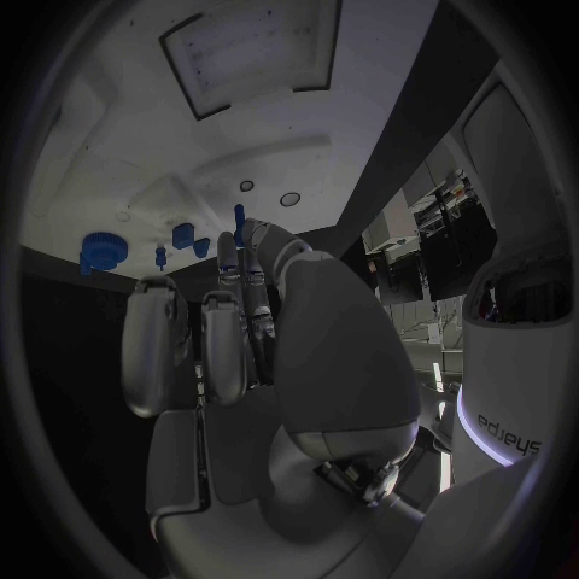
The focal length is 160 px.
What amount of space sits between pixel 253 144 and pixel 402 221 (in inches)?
68.67

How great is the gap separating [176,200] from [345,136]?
152 millimetres

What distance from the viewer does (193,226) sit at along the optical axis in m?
0.159

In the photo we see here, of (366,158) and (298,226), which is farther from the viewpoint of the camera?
(298,226)

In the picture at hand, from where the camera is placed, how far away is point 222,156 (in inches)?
3.93

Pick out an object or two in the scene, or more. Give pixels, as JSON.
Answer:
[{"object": "small blue peg", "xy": [240, 220]}, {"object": "board", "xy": [120, 158]}]

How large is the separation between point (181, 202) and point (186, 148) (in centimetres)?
5.1

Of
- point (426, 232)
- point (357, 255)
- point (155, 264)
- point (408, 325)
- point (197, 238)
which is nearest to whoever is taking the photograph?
point (197, 238)

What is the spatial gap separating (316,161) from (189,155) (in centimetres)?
10.0

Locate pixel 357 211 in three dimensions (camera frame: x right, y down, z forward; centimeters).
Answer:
(12.1, -10.4, 24.5)

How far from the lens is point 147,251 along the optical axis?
176 mm

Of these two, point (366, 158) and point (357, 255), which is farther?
point (357, 255)

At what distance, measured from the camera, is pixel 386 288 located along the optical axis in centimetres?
162.5

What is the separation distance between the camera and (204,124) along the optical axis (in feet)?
0.242

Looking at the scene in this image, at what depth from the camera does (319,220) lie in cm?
24.0

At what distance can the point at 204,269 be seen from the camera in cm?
31.3

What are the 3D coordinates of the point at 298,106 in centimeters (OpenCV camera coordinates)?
(0.8, -9.3, 7.9)

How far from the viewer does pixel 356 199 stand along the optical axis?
0.686 feet
